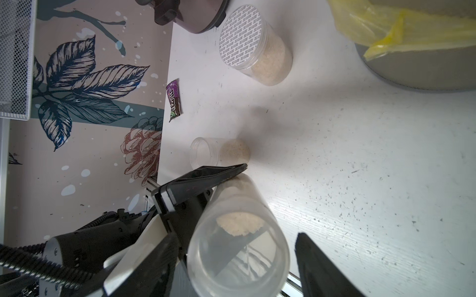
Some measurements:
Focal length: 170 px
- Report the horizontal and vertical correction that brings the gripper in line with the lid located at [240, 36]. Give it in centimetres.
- Right by 0.3 cm, then up by 11.5 cm
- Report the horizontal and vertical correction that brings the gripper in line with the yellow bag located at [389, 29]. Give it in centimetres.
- Right by 10.1 cm, then up by 10.4 cm
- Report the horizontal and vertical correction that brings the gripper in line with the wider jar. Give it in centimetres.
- Right by 2.5 cm, then up by 9.4 cm
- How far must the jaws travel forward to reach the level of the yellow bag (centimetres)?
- 7.0 cm
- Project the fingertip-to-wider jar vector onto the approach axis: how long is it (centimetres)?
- 21.3 cm
